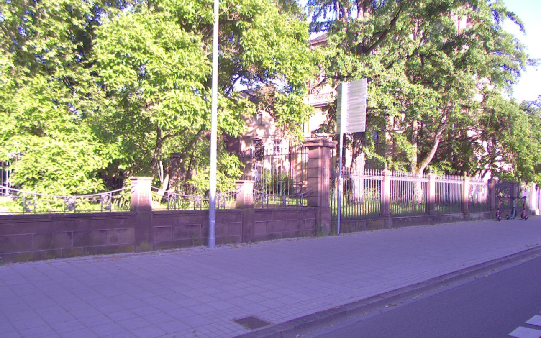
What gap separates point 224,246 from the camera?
30.7 feet

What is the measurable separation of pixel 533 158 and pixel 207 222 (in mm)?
23878

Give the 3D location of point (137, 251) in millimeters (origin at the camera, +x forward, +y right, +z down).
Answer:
(8098, -2687, 1605)

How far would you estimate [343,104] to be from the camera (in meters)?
13.0

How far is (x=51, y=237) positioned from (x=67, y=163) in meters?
2.91

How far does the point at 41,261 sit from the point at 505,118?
2539 cm

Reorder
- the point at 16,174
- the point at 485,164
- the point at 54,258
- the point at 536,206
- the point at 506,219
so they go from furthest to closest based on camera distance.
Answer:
the point at 485,164
the point at 536,206
the point at 506,219
the point at 16,174
the point at 54,258

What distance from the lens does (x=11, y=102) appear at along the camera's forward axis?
33.1 ft

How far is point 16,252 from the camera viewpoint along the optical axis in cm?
658

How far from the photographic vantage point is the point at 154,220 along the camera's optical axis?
28.0ft

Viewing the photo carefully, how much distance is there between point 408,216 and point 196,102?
11.0m

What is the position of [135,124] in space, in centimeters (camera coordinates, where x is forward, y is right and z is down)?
(1236, -412, -133)

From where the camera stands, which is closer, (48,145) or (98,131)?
(48,145)

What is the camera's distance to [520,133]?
2572 centimetres

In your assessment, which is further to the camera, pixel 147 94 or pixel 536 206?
pixel 536 206

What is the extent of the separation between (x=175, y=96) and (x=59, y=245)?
354 cm

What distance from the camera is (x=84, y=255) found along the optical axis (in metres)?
7.33

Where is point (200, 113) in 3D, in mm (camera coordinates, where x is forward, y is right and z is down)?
(9850, -1691, -1286)

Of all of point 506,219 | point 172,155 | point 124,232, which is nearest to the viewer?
point 124,232

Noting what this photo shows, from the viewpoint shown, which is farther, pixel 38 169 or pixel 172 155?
pixel 172 155

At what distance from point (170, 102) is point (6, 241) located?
12.6 feet

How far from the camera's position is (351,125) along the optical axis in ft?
42.3

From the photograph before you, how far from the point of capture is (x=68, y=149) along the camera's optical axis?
381 inches
